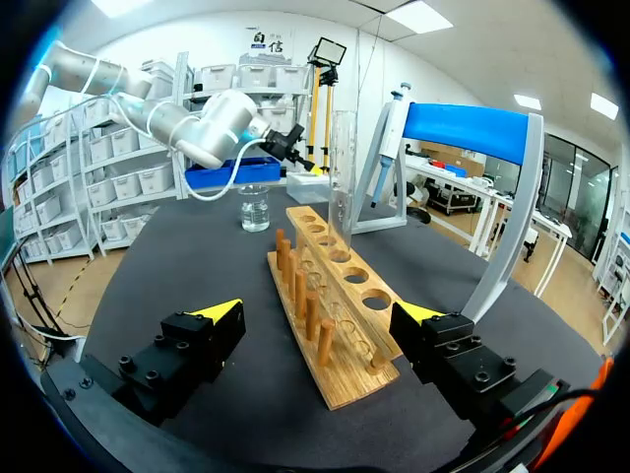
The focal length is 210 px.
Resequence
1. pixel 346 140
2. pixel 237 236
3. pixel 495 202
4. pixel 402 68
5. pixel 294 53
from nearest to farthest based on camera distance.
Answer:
pixel 346 140, pixel 237 236, pixel 495 202, pixel 294 53, pixel 402 68

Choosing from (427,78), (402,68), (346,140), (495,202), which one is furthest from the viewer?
(427,78)

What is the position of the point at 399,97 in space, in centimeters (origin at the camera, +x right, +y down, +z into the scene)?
(13.1, -21.8, 27.2)

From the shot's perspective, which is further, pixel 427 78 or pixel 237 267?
pixel 427 78

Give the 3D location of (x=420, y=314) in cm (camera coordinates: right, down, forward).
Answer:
(4.6, 3.9, 8.1)

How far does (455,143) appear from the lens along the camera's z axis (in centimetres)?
22.1

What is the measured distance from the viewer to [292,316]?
8.22 inches

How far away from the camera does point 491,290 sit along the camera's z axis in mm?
164

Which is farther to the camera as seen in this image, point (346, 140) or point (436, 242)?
point (436, 242)

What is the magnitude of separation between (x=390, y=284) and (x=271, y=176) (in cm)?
163.5

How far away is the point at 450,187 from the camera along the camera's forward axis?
2775 millimetres

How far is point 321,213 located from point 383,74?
9.460 feet

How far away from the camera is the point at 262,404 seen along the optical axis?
0.125 m

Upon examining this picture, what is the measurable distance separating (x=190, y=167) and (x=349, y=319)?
2.172m

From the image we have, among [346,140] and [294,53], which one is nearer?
[346,140]

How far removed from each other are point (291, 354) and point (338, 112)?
21.6cm

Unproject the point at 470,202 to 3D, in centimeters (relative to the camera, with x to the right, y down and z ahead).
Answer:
(265.6, -48.8, 293.7)

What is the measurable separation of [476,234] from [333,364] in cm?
183.1

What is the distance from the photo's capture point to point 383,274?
302mm

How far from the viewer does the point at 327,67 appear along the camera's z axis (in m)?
1.523

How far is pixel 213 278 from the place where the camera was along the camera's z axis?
271 mm

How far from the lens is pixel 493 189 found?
1.298 meters

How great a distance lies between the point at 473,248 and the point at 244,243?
6.078 feet
